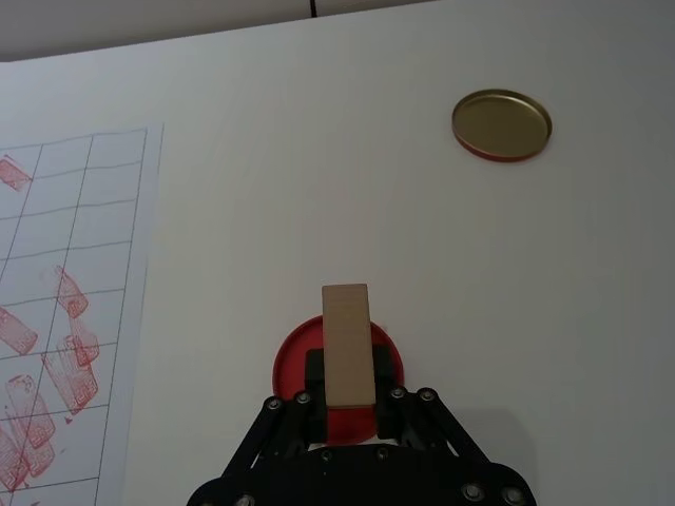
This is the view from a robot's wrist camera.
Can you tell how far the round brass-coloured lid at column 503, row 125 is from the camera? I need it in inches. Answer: It's 11.5 in away.
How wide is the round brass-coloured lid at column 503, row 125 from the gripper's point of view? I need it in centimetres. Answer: My estimate is 6.8 cm.
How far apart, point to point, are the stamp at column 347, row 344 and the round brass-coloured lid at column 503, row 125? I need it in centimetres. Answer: Around 21.5 cm, point to point.
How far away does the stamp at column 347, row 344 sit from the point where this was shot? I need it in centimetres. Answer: Roughly 15.9 cm from the viewpoint.
